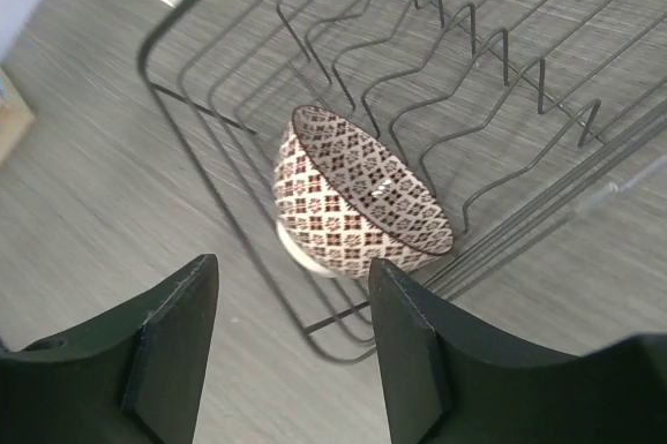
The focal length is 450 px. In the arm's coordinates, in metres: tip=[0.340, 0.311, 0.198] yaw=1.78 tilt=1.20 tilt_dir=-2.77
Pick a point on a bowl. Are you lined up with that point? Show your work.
Bowl: at (352, 207)
Where the gripper would land if lowered vertically: (391, 312)
Error right in the picture ≈ 0.009 m, after correcting for the viewing angle (in raw pixels, the point is left of the landing spot)
Error up in the picture ≈ 0.037 m
Picture right, in the arm's axes = (cos(yaw), sin(yaw)) = (cos(1.78), sin(1.78)) = (-0.208, 0.978)
Picture up, in the arm's axes = (-sin(yaw), cos(yaw)) = (-0.978, -0.208)
Move = error right * picture right + error up * picture up = 0.009 * (-0.208, 0.978) + 0.037 * (-0.978, -0.208) = (-0.038, 0.001) m
Goal = tip + move = (0.340, 0.311) + (-0.038, 0.001) = (0.302, 0.312) m
Length of the move = sqrt((-0.038)^2 + 0.001^2) = 0.038 m
Lined up (within 0.02 m)? 0.038 >= 0.02, so no
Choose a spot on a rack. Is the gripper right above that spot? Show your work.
Rack: at (368, 59)
Where the gripper would land if lowered vertically: (391, 312)
Error right in the picture ≈ -0.006 m
Error up in the picture ≈ 0.199 m
Picture right, in the arm's axes = (cos(yaw), sin(yaw)) = (cos(1.78), sin(1.78)) = (-0.208, 0.978)
Picture up, in the arm's axes = (-sin(yaw), cos(yaw)) = (-0.978, -0.208)
Move = error right * picture right + error up * picture up = -0.006 * (-0.208, 0.978) + 0.199 * (-0.978, -0.208) = (-0.193, -0.047) m
Goal = tip + move = (0.340, 0.311) + (-0.193, -0.047) = (0.147, 0.264) m
Length of the move = sqrt((-0.193)^2 + (-0.047)^2) = 0.199 m
Lined up (within 0.02 m)? 0.199 >= 0.02, so no
